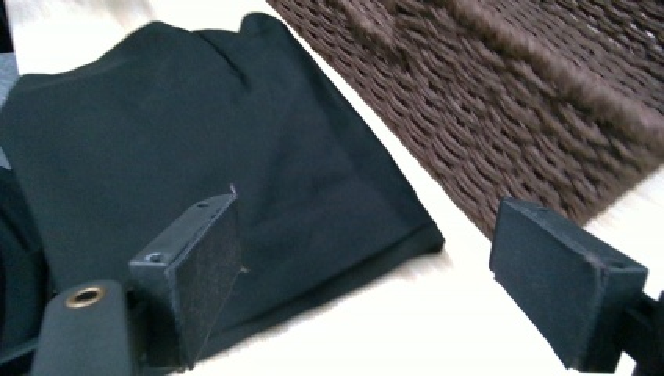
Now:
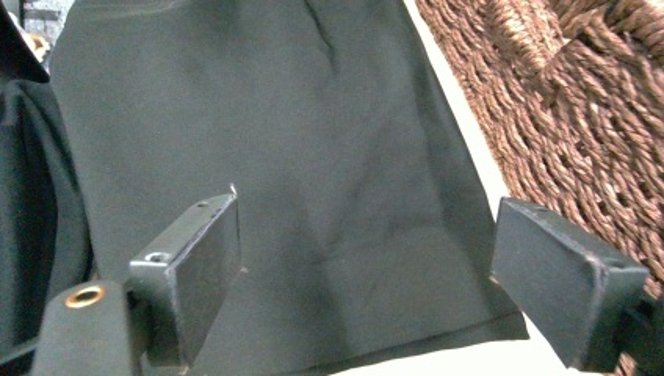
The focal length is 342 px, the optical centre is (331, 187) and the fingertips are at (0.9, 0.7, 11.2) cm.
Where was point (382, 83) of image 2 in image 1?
[285, 86]
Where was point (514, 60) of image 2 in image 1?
[376, 48]
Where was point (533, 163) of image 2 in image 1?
[413, 117]
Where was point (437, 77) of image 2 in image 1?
[330, 80]
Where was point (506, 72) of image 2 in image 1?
[375, 60]
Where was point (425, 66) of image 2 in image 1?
[318, 73]
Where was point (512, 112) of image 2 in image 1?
[388, 86]
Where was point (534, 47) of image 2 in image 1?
[382, 32]
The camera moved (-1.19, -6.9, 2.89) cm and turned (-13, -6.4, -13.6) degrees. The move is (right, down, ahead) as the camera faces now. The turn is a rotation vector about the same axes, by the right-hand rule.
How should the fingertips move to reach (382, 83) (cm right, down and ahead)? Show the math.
Same point in image 1: (285, 86)
Lens distortion: small
Corrected for the turn = (285, 86) rotated by (13, 6.4, 13.6) degrees = (358, -9)
Parallax in y = -9 − 83 = -92 px
Pixels from centre = -9 − 187 = -196 px
Depth = (focal length × move down − pixels from centre × move ahead) / parallax = (342 × (-6.9) − (-196) × 2.89) / (-92) = (-2359.8 − (-566.44)) / (-92) = -1793.36 / (-92) = 19.5 cm
Right of the camera = (x − centre x) × depth / focal length = (382 − 331) × 19.5 / 342 = 2.9 cm
Down from the camera = (y − centre y) × depth / focal length = (83 − 187) × 19.5 / 342 = -5.9 cm
Offset = (right, down, depth) − fingertips = (2.9, -5.9, 19.5) − (0.9, 0.7, 11.2) = (2.0, -6.6, 8.3) cm
Between the fingers? no
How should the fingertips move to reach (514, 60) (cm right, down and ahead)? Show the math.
Same point in image 1: (376, 48)
Lens distortion: small
Corrected for the turn = (376, 48) rotated by (13, 6.4, 13.6) degrees = (471, -36)
Parallax in y = -36 − 60 = -96 px
Pixels from centre = -36 − 187 = -223 px
Depth = (focal length × move down − pixels from centre × move ahead) / parallax = (342 × (-6.9) − (-223) × 2.89) / (-96) = (-2359.8 − (-644.47)) / (-96) = -1715.33 / (-96) = 17.9 cm
Right of the camera = (x − centre x) × depth / focal length = (514 − 331) × 17.9 / 342 = 9.6 cm
Down from the camera = (y − centre y) × depth / focal length = (60 − 187) × 17.9 / 342 = -6.6 cm
Offset = (right, down, depth) − fingertips = (9.6, -6.6, 17.9) − (0.9, 0.7, 11.2) = (8.7, -7.3, 6.7) cm
Between the fingers? no
